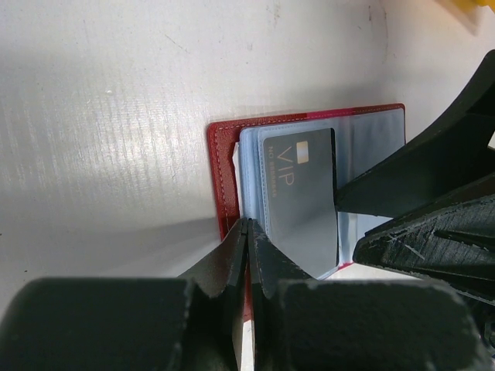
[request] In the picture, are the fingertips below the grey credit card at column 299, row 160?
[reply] yes
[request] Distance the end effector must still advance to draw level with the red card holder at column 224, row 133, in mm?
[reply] 28 mm
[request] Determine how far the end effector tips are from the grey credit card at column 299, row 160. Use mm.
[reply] 45 mm
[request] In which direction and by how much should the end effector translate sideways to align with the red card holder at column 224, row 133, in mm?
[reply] left 10 mm
